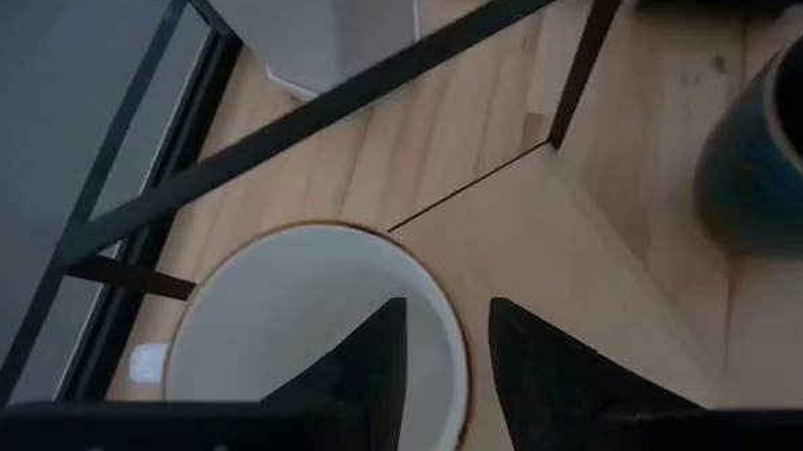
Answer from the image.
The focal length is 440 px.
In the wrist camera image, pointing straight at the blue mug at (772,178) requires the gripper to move up.
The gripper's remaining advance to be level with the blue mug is 85 millimeters.
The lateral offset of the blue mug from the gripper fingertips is 139 millimeters right.
